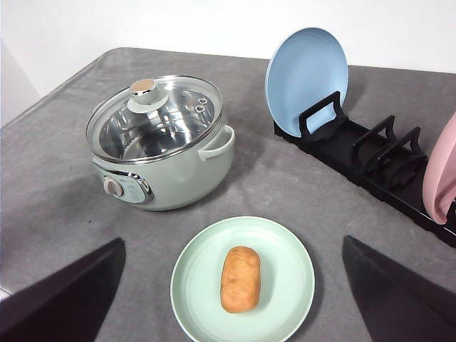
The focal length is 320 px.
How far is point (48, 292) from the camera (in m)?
0.08
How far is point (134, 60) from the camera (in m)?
1.04
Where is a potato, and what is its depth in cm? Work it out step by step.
Pixel: (241, 281)
Opposite edges: (239, 312), (242, 245)
Apparent span = sqrt((242 - 239)**2 + (312 - 245)**2) = 67 px
Real span ~ 8.7 cm
Depth = focal length * real span / apparent span = 320 * 8.7 / 67 = 41.6 cm
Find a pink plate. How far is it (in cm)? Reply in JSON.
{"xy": [439, 184], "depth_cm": 40.4}
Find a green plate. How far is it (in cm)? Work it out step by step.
Pixel: (281, 311)
Opposite edges: (171, 279), (314, 279)
Apparent span = 314 - 171 = 143 px
Real span ~ 20.0 cm
Depth = focal length * real span / apparent span = 320 * 20.0 / 143 = 44.8 cm
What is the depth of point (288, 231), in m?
0.49
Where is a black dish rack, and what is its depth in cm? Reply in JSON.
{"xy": [377, 163], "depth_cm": 54.1}
